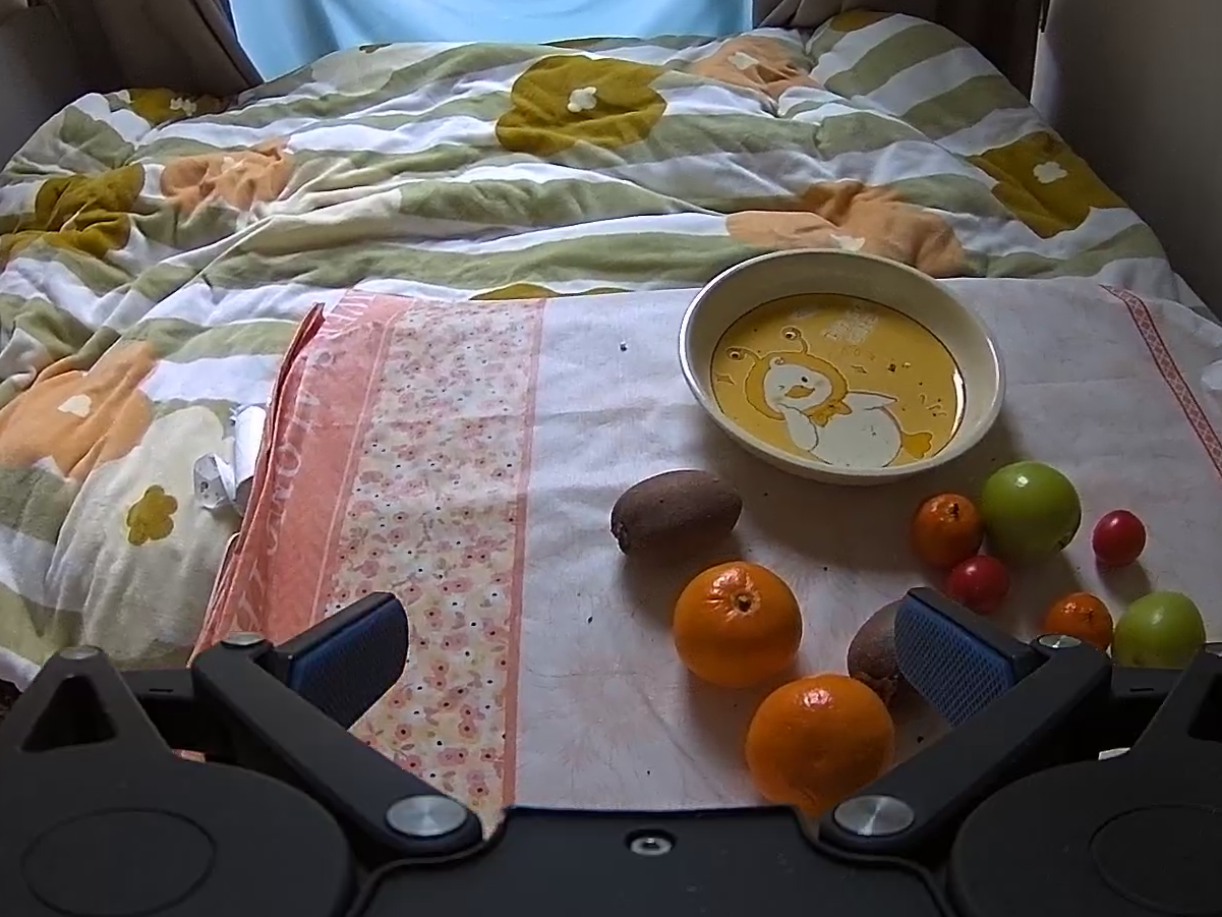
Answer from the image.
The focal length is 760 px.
<question>From the camera's view, can you rule out the green apple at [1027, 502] being to the right of the big orange at [739, 626]?</question>
<answer>no</answer>
<question>If a grasp were aimed at the exact centre of this view, on which side of the green apple would the gripper close, left or right?</question>
<answer>left</answer>
